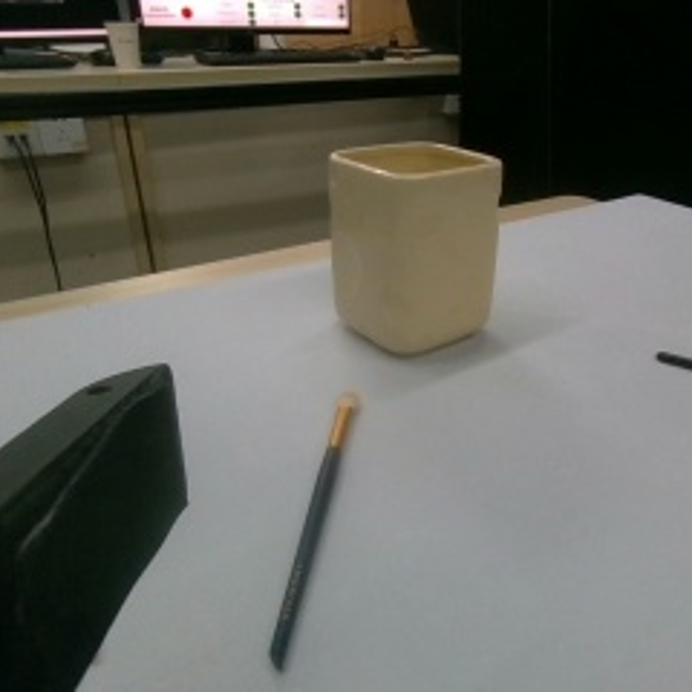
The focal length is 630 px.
Query: Tell me the width of the cream square cup in the real world.
Result: I'd say 0.098 meters.
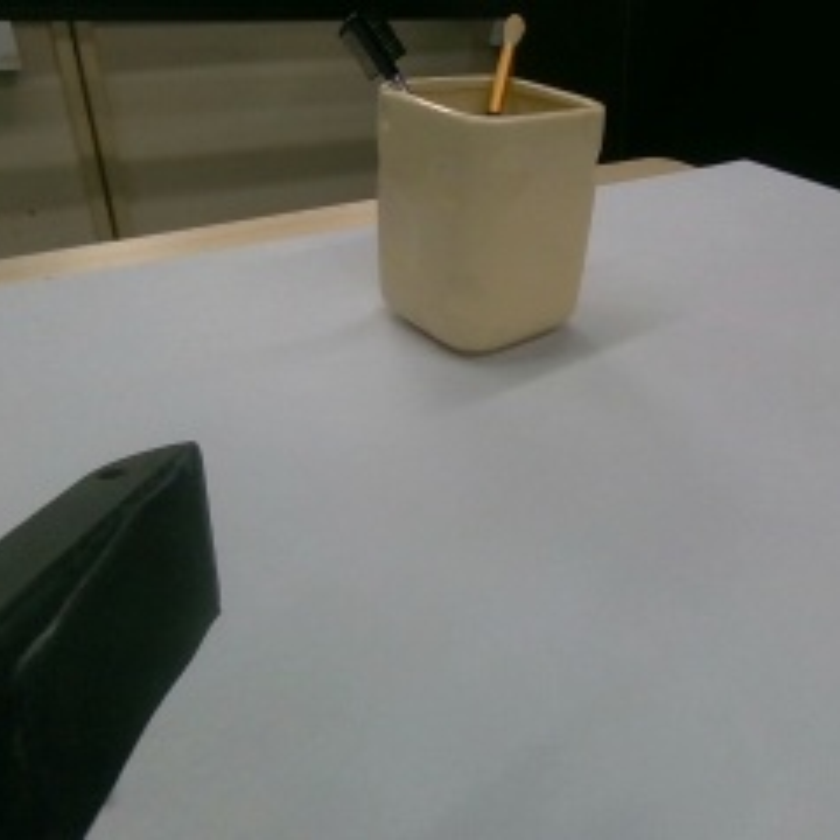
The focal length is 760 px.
Query: Tell me the width of the cup in the real world.
Result: I'd say 0.097 meters.
